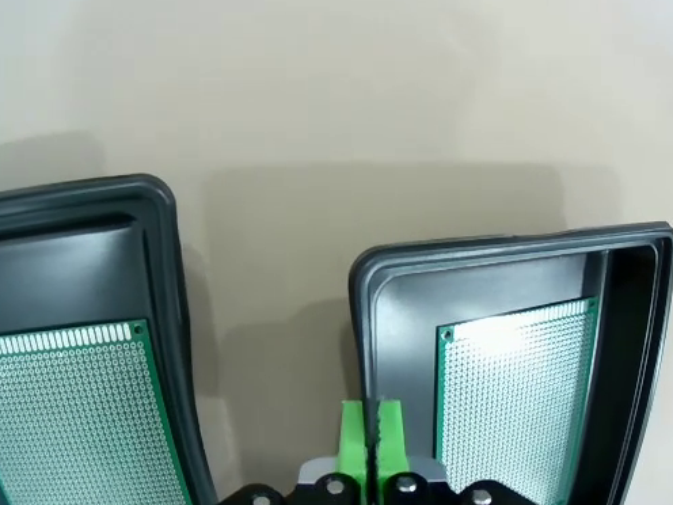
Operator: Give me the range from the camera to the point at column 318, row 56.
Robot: 15.9 cm
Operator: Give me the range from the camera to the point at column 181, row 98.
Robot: 14.9 cm
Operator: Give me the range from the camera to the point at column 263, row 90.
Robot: 15.6 cm
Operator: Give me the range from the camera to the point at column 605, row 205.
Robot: 20.5 cm
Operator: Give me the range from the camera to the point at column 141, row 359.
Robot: 15.5 cm
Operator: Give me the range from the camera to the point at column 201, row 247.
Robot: 15.8 cm
